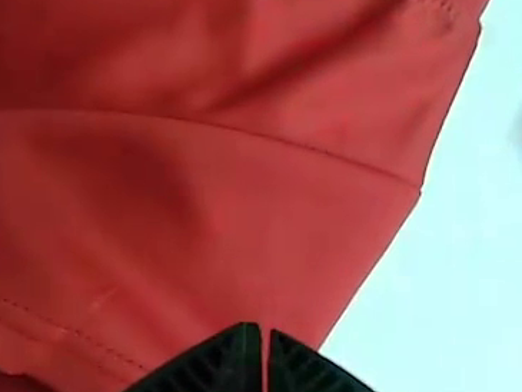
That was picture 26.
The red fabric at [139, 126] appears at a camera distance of 18.7 cm.
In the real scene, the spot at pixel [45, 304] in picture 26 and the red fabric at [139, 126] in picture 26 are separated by 5.6 cm, point to point.
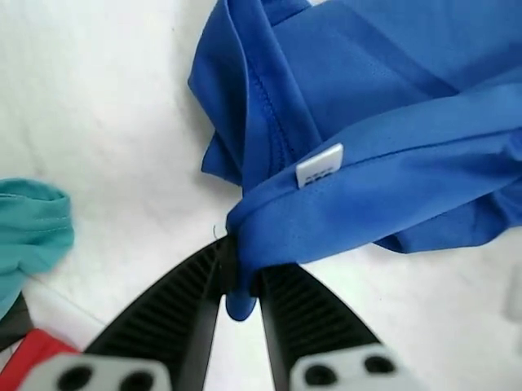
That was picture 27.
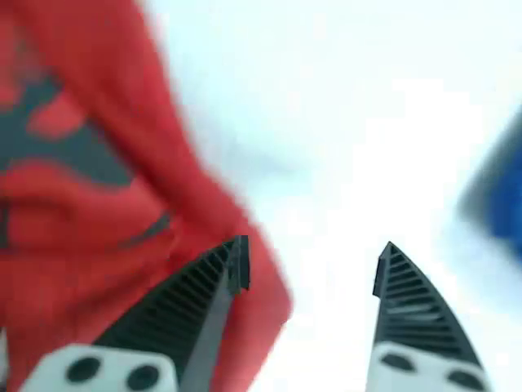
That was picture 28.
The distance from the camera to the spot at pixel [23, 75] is 14.8 cm.
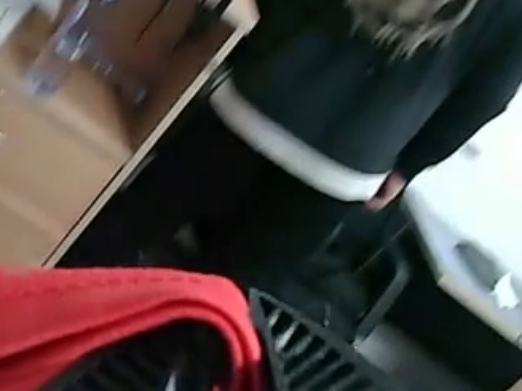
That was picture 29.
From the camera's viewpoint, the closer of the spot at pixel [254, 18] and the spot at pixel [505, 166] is the spot at pixel [254, 18].
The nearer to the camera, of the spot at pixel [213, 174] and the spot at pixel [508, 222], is the spot at pixel [213, 174].
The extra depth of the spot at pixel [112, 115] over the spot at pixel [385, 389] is 146.2 cm.
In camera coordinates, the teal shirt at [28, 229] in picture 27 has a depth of 16.9 cm.
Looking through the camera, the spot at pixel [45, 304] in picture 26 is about 18.1 cm away.
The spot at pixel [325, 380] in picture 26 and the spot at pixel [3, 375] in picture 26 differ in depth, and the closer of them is the spot at pixel [325, 380] in picture 26.
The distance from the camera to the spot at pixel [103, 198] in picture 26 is 18.7 cm.
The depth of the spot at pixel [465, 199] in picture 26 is 20.4 cm.
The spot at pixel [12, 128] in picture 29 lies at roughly 142.6 cm from the camera.
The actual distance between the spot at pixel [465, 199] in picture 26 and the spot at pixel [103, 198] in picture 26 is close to 11.0 cm.
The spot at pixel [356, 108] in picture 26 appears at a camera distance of 19.8 cm.
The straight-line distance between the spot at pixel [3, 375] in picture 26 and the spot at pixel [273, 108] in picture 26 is 10.8 cm.
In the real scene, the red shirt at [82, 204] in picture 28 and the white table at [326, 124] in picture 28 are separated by 10.9 cm, point to point.
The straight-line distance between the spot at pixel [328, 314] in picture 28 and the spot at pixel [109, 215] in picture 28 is 10.6 cm.
